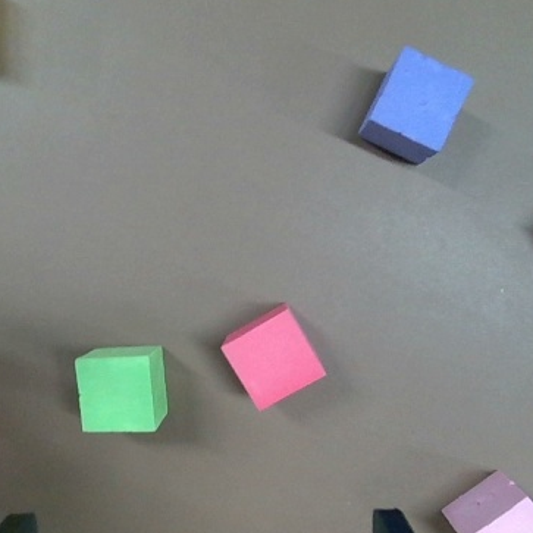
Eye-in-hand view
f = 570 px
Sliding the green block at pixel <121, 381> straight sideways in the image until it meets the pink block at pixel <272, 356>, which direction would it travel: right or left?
right

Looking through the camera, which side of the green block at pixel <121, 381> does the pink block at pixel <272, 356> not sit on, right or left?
left

